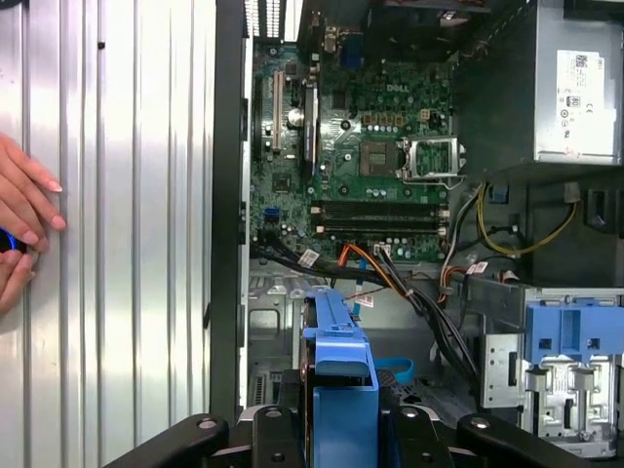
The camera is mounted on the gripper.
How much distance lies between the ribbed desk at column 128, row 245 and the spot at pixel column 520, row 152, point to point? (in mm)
418 mm

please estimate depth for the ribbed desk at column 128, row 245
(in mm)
444 mm

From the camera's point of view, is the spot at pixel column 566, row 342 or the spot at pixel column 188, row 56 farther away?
the spot at pixel column 188, row 56

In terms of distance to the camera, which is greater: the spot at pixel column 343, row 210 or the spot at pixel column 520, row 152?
the spot at pixel column 343, row 210

